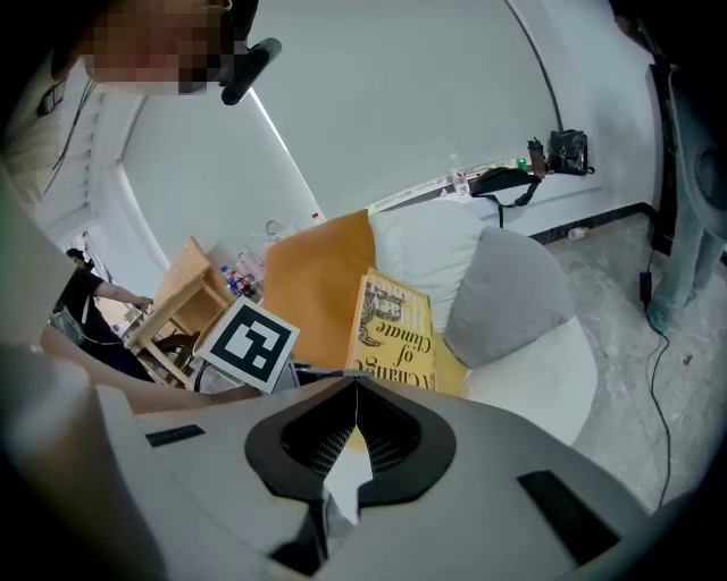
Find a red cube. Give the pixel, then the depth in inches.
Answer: I can't see the red cube here.
farther from camera: the spot at x=329, y=268 or the grey pillow seen at x=510, y=300?
Answer: I think the spot at x=329, y=268.
